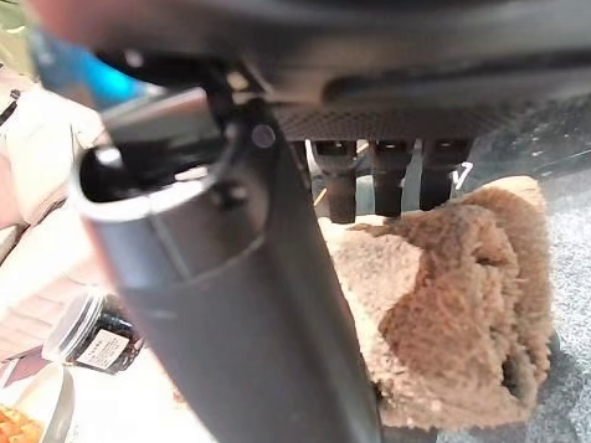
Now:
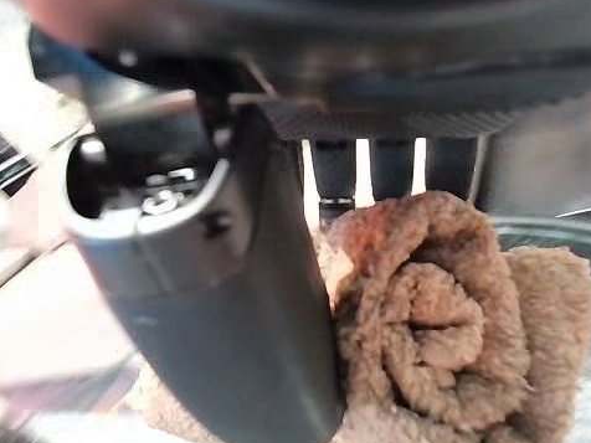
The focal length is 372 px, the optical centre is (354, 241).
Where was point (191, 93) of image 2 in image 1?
moved
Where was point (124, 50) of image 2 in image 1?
on the gripper
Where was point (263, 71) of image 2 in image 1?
on the gripper
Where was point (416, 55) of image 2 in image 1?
on the gripper
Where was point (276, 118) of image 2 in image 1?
on the gripper
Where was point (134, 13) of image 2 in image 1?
on the gripper
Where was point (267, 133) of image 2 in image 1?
on the gripper
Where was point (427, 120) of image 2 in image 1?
on the gripper
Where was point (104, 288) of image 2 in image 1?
on the gripper
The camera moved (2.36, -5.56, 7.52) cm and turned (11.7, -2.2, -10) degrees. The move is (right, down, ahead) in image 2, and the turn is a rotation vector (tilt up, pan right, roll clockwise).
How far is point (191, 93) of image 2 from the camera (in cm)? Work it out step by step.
In image 1: it moved, so can't triangulate
Estimated depth ≈ 5.2 cm
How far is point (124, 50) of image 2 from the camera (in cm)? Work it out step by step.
In image 1: it moves with the camera, so can't triangulate
Estimated depth ≈ 4.9 cm
